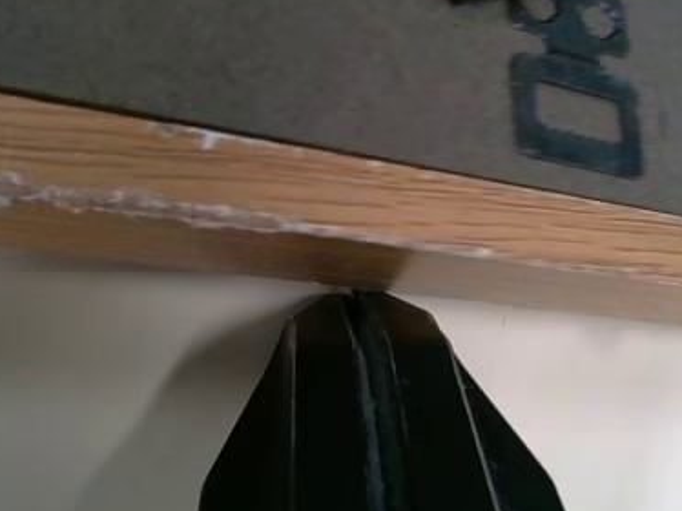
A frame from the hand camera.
Which one is closer up, the spot at (504, 35) or the spot at (343, 393)?
spot at (343, 393)
distance from the spot at (588, 134) to the spot at (504, 35) in inches? Digits only.
0.7
How far back from the lens is the spot at (588, 134) in inches? Digits only.
3.7
The spot at (332, 232) vs the spot at (569, 132), which is nearer the lens?
spot at (332, 232)
Between the spot at (332, 232) and the spot at (343, 393), what's the distance in inches? Digits only.
0.6
depth from camera for the spot at (181, 106)
Use inches. Digits only.
2.7
